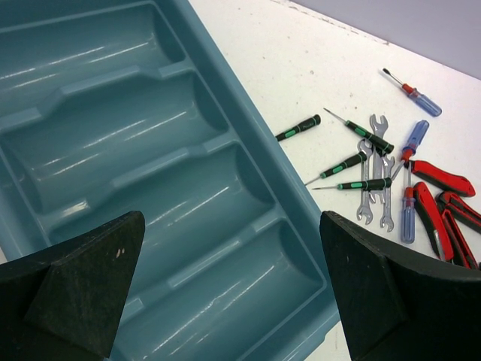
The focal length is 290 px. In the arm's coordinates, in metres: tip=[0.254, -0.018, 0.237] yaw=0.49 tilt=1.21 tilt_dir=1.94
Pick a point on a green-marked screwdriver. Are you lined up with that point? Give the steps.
Green-marked screwdriver: pixel (374, 184)
Where the gripper would land if it went straight down: (178, 253)
Offset right in the image ≈ 0.318 m
Offset up in the image ≈ 0.120 m
Image right, in the arm's axes = (cos(yaw), sin(yaw)) = (cos(0.49), sin(0.49)) = (0.882, 0.471)
Image up, in the arm's axes = (-sin(yaw), cos(yaw)) = (-0.471, 0.882)
Move = offset right × image right + offset up × image up = 0.318 × (0.882, 0.471) + 0.120 × (-0.471, 0.882) = (0.224, 0.256) m
Target = tip + move = (0.254, -0.018) + (0.224, 0.256) = (0.478, 0.238) m
Length of the move = √(0.224² + 0.256²) = 0.340 m
Lined up (within 0.02 m)? 0.340 ≥ 0.02, so no
